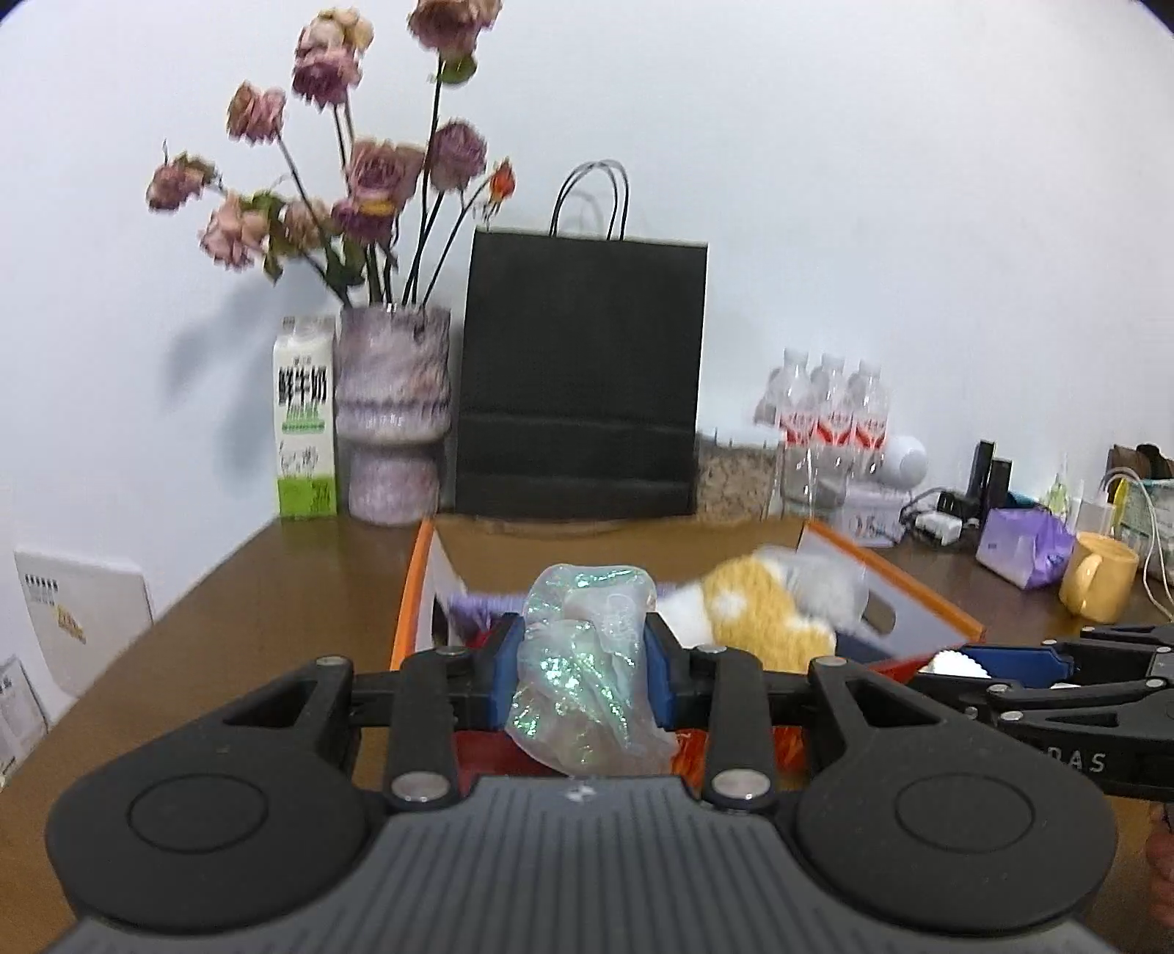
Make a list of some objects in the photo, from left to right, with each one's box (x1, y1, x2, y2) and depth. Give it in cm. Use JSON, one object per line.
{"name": "dried rose", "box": [146, 159, 208, 211], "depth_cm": 37.6}
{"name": "dried rose", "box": [200, 193, 268, 269], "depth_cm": 38.4}
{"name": "dried rose", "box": [227, 81, 285, 144], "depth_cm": 36.8}
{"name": "milk carton", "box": [274, 317, 337, 517], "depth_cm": 54.5}
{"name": "dried rose", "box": [282, 198, 335, 251], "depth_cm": 49.7}
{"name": "dried rose", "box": [293, 46, 362, 110], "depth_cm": 32.5}
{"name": "dried rose", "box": [331, 197, 395, 244], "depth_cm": 42.2}
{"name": "marbled flower vase", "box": [335, 305, 451, 525], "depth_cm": 53.5}
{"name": "dried rose", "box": [346, 139, 425, 213], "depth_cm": 39.5}
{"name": "dried rose", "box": [430, 120, 486, 192], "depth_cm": 42.4}
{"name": "yellow plush toy", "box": [658, 556, 835, 673], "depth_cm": 28.8}
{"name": "clear water bottle", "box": [768, 349, 817, 517], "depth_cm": 65.8}
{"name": "clear water bottle", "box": [812, 354, 854, 519], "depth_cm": 65.9}
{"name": "clear water bottle", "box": [852, 361, 890, 479], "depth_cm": 67.5}
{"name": "purple tissue pack", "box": [976, 509, 1075, 590], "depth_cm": 47.4}

